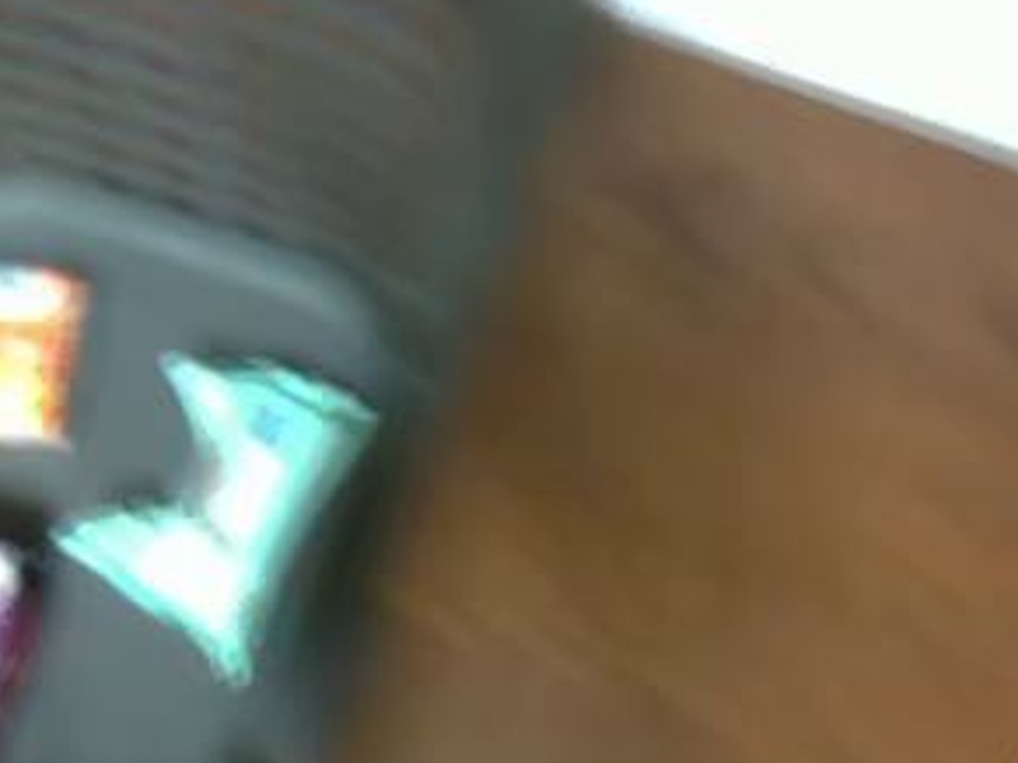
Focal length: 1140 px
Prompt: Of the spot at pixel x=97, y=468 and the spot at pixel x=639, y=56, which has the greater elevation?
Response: spot at pixel x=97, y=468

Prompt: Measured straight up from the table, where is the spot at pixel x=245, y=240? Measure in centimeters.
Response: 4.3

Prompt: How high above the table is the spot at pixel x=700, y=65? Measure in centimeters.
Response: 0.0

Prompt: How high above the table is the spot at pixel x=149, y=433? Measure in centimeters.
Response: 3.3

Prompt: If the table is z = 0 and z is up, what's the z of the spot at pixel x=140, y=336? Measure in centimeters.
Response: 3.4

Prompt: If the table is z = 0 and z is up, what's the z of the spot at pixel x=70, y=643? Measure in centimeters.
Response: 3.4

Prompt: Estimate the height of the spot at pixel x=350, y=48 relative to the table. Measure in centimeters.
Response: 18.9

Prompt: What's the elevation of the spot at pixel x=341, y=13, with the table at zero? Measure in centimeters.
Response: 20.3

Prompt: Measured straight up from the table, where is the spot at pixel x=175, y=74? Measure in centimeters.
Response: 14.6

